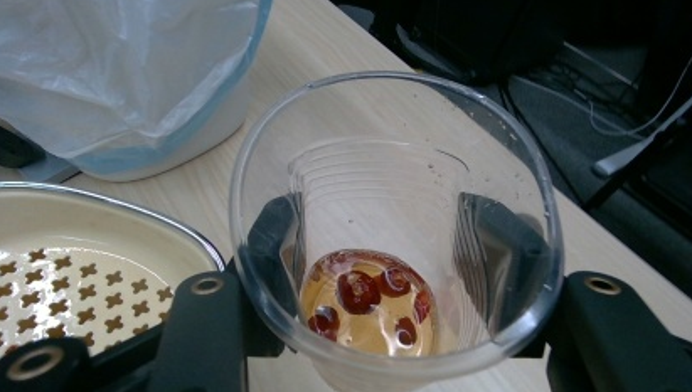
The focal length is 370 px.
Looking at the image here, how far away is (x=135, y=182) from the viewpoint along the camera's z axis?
0.33 meters

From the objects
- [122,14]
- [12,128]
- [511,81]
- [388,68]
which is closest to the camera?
[122,14]

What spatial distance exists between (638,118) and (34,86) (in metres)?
2.30

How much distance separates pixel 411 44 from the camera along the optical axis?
6.003 ft

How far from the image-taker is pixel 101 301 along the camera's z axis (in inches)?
6.34

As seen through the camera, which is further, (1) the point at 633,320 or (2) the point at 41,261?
(2) the point at 41,261

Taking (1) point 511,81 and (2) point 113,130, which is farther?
(1) point 511,81

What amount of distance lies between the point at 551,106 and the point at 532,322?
6.621ft

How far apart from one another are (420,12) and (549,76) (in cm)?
81.7

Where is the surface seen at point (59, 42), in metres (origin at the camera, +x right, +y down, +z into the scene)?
(-0.167, -0.090, 0.214)

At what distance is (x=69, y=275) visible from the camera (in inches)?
6.53

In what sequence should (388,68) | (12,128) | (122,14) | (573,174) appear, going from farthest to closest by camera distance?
(573,174), (388,68), (12,128), (122,14)

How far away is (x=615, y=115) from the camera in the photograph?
1.82 m

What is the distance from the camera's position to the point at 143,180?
0.33 meters

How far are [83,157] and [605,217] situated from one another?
1.54 metres

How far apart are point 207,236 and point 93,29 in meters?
0.16

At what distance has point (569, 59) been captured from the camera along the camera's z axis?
201.7 cm

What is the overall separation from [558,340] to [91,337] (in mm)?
171

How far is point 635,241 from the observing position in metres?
1.26

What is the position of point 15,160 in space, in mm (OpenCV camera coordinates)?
(-265, -28, 294)

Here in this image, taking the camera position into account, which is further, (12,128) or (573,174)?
(573,174)

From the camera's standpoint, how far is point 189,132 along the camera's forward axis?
298 mm

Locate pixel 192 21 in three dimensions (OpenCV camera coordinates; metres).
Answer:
(-0.098, -0.112, 0.234)
